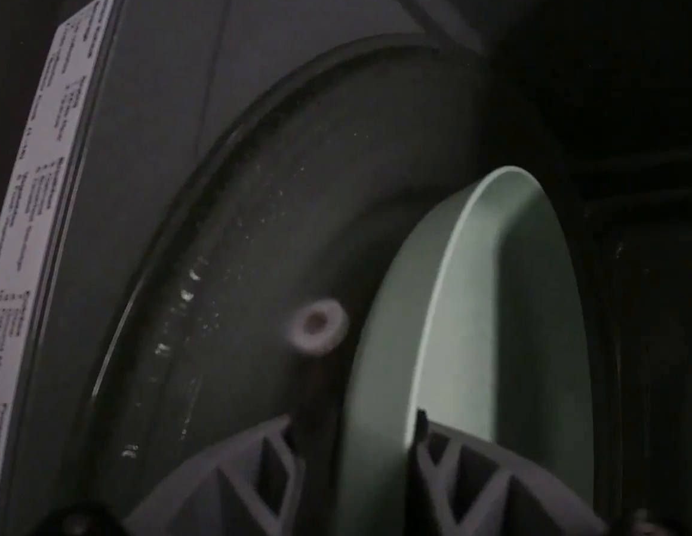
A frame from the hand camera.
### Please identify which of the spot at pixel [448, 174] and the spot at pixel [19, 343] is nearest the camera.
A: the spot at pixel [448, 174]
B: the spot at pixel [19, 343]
B

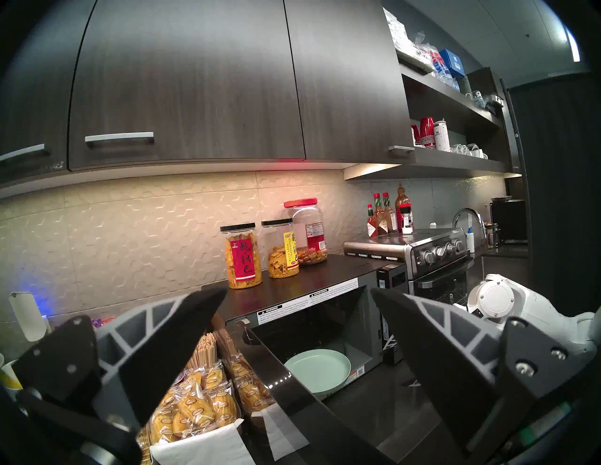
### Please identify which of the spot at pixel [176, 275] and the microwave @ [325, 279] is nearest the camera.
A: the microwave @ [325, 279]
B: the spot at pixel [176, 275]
A

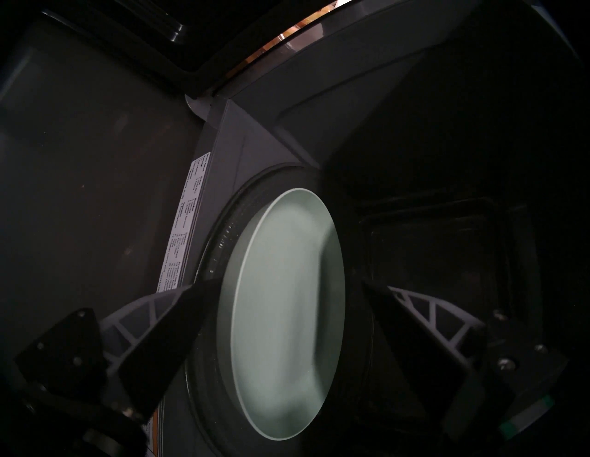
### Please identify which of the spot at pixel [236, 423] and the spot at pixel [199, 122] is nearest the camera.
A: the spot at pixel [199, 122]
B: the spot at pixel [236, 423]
B

